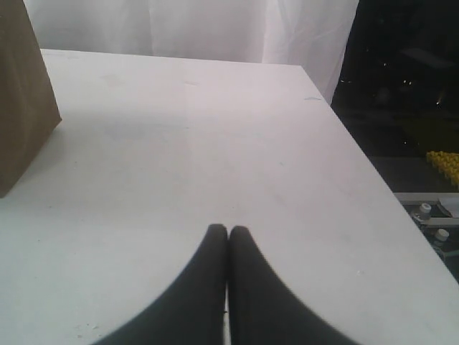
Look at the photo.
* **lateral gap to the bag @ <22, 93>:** 8 inches to the left
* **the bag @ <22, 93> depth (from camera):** 15 inches
